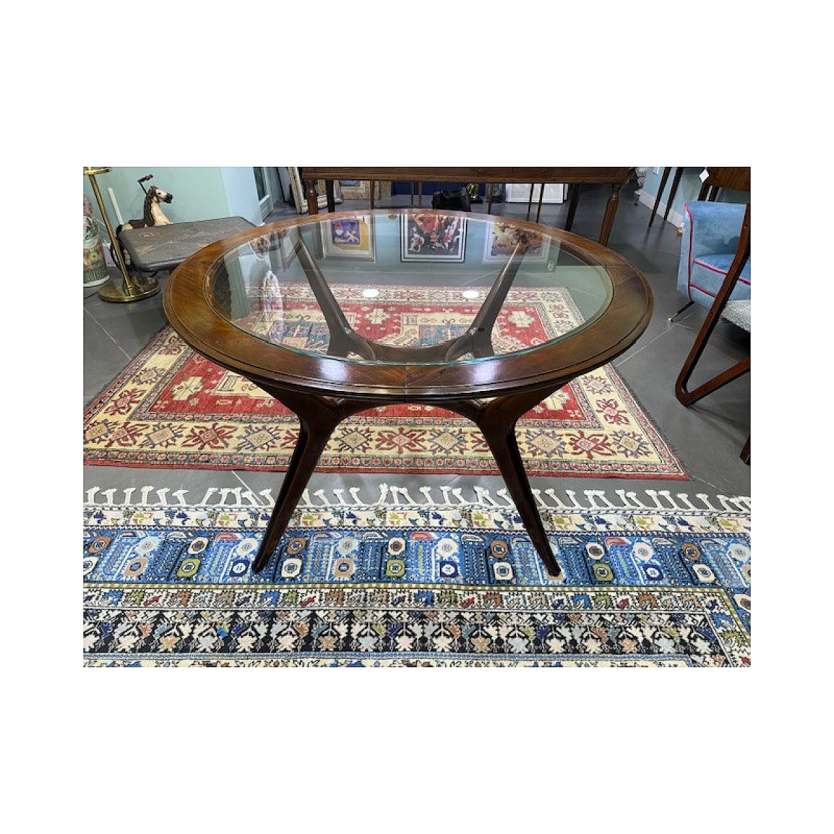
The actual distance between the blue patterned rug at (419, 582) and the red patterned rug at (368, 442) is close to 0.64 m.
Comparing the red patterned rug at (368, 442) and the brass floor lamp, the more distant object is the brass floor lamp.
The estimated depth of the blue patterned rug at (419, 582) from the camera is 1.64 m.
